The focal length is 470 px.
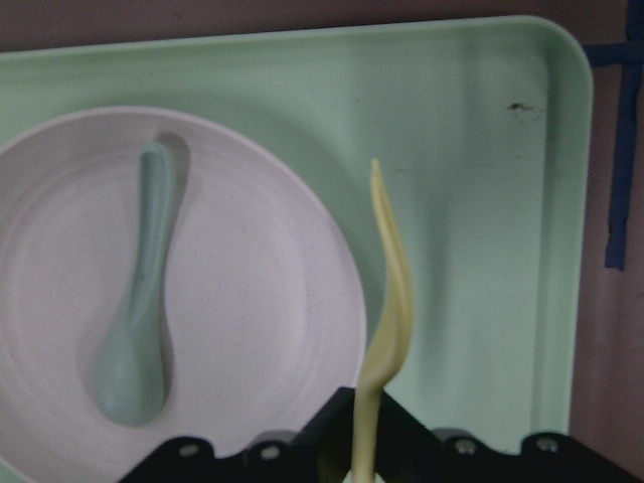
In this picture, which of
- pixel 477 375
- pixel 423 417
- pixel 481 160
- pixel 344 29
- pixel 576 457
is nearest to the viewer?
pixel 576 457

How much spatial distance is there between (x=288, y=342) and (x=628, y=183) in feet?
0.612

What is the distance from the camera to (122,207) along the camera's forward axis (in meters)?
0.219

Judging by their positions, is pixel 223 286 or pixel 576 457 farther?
pixel 223 286

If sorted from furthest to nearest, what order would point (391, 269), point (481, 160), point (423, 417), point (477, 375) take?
point (477, 375) → point (481, 160) → point (391, 269) → point (423, 417)

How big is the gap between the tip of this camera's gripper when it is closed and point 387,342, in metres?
0.025

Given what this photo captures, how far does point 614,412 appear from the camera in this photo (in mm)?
254

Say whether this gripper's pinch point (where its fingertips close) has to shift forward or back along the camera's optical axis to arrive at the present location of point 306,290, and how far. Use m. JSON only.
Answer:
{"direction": "forward", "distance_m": 0.068}

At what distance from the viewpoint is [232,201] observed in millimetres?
218

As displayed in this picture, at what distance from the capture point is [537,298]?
0.786ft

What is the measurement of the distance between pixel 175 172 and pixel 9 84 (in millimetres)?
84

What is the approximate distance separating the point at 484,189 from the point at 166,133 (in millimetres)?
150

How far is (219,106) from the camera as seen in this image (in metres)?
0.213

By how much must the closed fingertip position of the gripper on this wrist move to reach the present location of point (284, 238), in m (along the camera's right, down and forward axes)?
(-0.031, -0.060, 0.062)

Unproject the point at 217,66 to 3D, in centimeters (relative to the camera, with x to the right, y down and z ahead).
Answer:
(-4.7, -7.9, 20.9)

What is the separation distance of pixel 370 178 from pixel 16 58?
16.6 cm

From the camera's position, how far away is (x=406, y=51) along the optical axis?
21.1 centimetres

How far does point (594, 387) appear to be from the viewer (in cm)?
25.0

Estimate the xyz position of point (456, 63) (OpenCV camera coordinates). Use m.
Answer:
(0.061, -0.082, 0.213)

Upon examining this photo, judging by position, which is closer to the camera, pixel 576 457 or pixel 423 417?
pixel 576 457

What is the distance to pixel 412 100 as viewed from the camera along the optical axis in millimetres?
216

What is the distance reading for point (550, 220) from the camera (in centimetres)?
23.0

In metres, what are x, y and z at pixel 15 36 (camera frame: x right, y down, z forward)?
(-0.136, -0.091, 0.204)

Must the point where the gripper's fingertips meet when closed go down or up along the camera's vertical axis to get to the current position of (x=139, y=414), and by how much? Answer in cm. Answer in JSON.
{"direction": "down", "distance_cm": 2.9}

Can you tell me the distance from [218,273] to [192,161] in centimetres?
5.5
